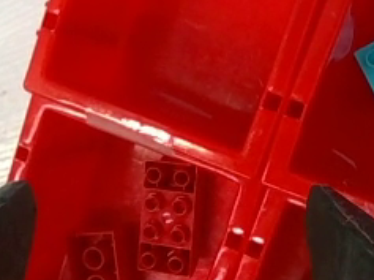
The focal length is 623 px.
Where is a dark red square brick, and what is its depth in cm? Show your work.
Pixel: (169, 216)
Edges: (140, 215), (194, 219)
Size in the image = sqrt((194 - 140)**2 + (219 - 215)**2) = 54 px
Actual size ~ 3.1 cm
Depth = focal length * actual size / size in the image = 623 * 3.1 / 54 = 35.8 cm
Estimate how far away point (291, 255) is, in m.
0.331
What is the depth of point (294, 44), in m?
0.256
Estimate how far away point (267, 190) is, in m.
0.261
